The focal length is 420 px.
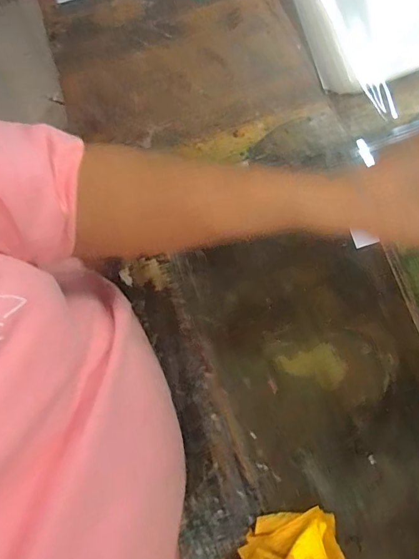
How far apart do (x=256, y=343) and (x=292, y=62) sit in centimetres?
31.9

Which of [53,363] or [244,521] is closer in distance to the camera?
[53,363]

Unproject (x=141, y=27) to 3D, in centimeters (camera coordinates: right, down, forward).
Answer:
(-8.0, -30.2, 48.0)

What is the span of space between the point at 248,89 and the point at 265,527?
1.442ft

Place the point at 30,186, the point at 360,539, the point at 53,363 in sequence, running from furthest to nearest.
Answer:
the point at 360,539, the point at 30,186, the point at 53,363

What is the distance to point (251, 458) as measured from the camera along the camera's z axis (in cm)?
43.3

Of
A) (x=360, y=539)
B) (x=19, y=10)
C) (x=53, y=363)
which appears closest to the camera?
(x=53, y=363)

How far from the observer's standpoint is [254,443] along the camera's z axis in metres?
0.43

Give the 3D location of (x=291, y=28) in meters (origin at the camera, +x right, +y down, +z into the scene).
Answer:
(0.098, -0.301, 0.453)

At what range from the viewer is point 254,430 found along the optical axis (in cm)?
43.5

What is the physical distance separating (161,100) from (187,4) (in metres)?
0.13

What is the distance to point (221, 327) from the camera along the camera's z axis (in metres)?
0.45

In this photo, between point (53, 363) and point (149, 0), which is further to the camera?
point (149, 0)

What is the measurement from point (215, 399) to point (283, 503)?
0.11 meters

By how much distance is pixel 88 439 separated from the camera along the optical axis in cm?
28.4

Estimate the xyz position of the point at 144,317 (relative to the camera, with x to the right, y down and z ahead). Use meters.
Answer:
(-0.061, 0.033, 0.455)

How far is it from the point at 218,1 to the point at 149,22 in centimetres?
8.8

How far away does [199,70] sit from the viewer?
46.5cm

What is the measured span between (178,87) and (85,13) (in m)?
0.15

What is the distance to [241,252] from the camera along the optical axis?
447 millimetres

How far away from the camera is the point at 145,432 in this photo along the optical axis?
36.0 cm

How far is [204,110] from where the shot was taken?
46.1 cm

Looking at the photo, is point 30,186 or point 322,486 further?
point 322,486
